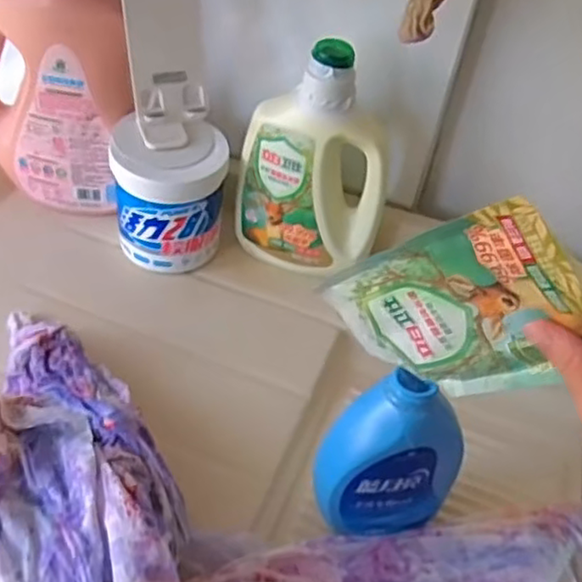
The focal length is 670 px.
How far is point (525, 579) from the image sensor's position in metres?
0.495

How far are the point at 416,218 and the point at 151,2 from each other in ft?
1.128

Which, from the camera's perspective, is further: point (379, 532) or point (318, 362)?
point (318, 362)

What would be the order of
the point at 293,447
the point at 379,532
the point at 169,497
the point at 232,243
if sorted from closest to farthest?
the point at 169,497 < the point at 379,532 < the point at 293,447 < the point at 232,243

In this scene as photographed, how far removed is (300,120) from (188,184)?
0.120 m

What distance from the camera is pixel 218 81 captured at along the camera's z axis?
29.29 inches

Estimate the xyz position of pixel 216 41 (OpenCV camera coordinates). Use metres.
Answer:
(-0.079, -0.264, 0.710)

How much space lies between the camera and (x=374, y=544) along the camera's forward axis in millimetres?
499

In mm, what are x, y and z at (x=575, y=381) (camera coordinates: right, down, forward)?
(135, 43, 321)

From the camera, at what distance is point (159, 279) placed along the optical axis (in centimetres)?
69.4

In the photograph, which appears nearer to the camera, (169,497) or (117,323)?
(169,497)

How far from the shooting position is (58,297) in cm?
66.1

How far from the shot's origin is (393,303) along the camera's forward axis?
0.403 m

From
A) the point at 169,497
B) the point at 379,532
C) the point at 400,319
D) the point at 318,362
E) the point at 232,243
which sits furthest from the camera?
the point at 232,243

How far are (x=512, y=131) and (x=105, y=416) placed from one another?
532mm

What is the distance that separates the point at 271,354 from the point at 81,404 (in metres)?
0.211

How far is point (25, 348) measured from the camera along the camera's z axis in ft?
1.811

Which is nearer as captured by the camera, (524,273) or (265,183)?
(524,273)

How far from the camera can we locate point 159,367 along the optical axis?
2.069 feet

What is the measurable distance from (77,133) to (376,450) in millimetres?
444

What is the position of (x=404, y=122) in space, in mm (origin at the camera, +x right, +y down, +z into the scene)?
(112, -167, 668)

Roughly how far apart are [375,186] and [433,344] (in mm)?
278

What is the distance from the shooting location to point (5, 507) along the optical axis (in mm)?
409
